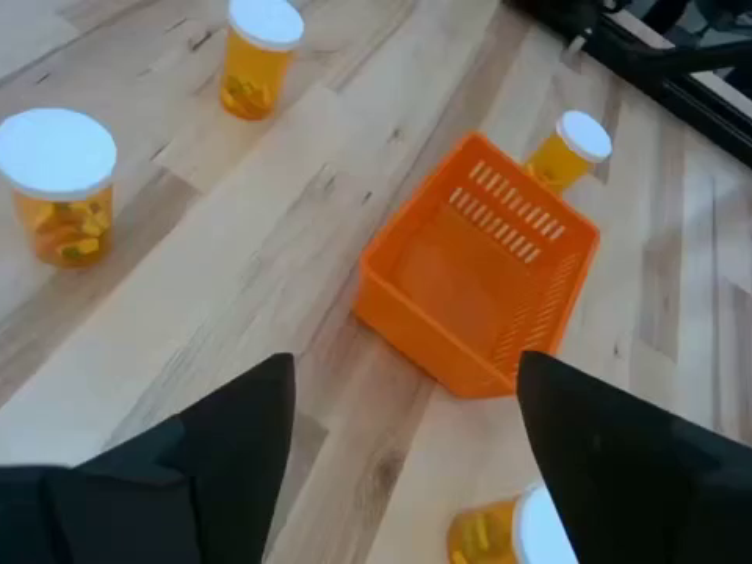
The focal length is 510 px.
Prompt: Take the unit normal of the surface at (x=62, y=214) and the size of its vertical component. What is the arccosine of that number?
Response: 85°

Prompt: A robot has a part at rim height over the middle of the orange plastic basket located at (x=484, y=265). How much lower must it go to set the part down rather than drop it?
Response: 5.4 centimeters

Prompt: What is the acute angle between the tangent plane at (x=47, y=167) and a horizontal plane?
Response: 1°

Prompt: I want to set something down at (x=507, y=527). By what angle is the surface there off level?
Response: 76°

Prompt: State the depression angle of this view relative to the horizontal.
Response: 52°

